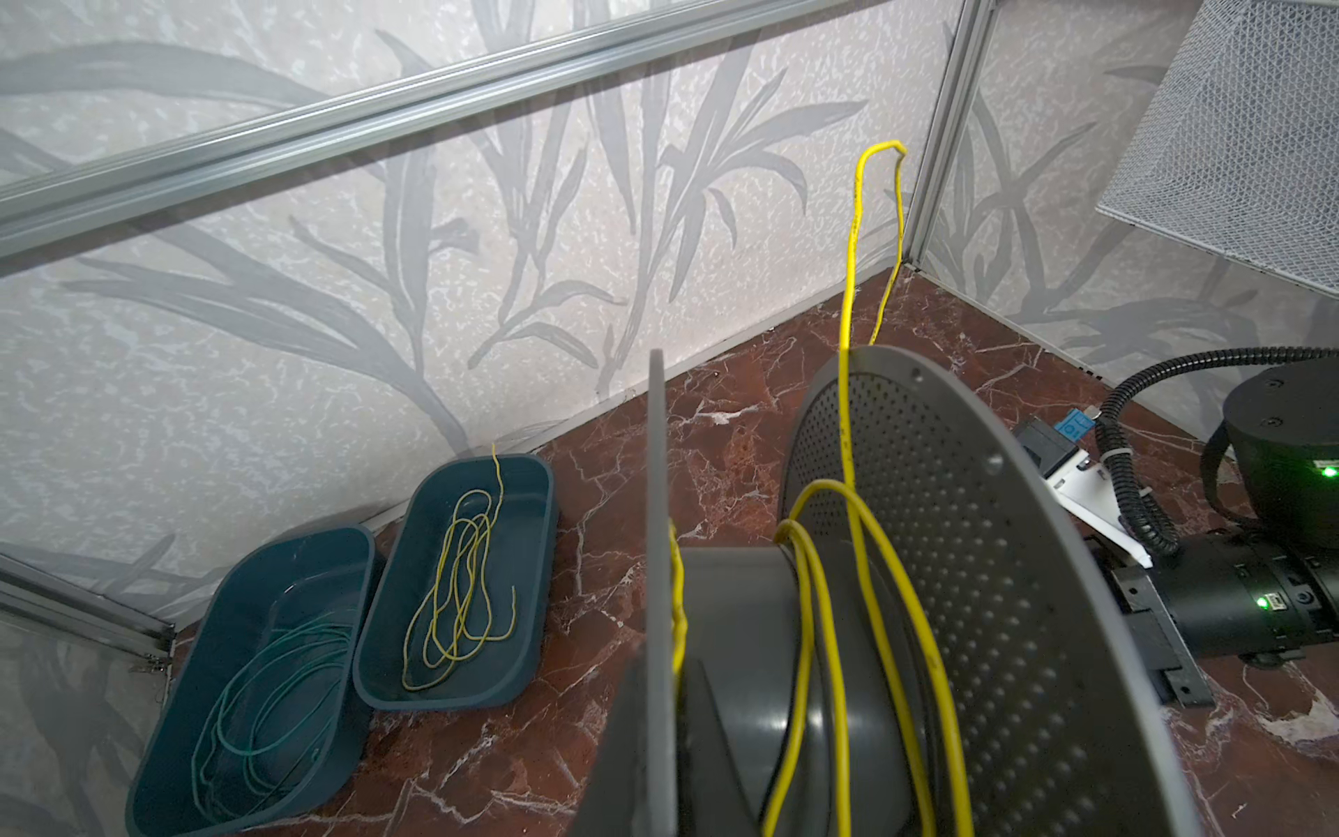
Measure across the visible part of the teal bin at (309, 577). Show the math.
Actual size ≈ 18.8 cm
Opposite edges: (189, 657), (367, 733)
Size in pixels = √((367 − 189)² + (733 − 657)²) = 194 px
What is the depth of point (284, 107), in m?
0.362
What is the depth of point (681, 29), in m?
0.437
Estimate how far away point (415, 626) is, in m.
0.485
